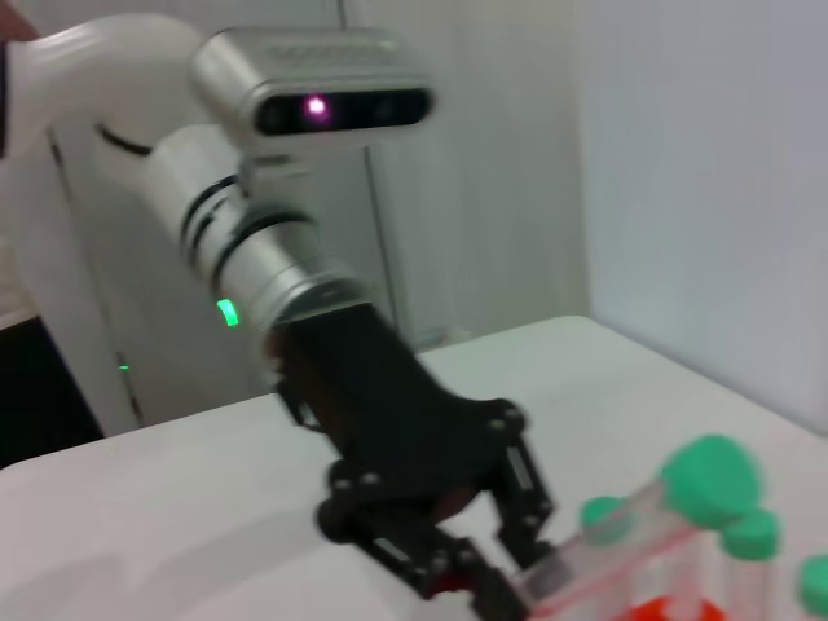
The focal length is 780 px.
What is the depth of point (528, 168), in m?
1.208
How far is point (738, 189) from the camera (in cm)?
59.5
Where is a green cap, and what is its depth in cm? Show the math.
Location: (748, 540)
Opposite edges: (729, 554), (779, 524)
Span in pixels = √((779 − 729)² + (554 − 524)²) = 58 px
Real span ≈ 2.0 cm
Distance from the camera = focal length × real span ÷ span in pixels = 780 × 2.0 ÷ 58 = 26.9 cm
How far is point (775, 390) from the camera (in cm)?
60.5
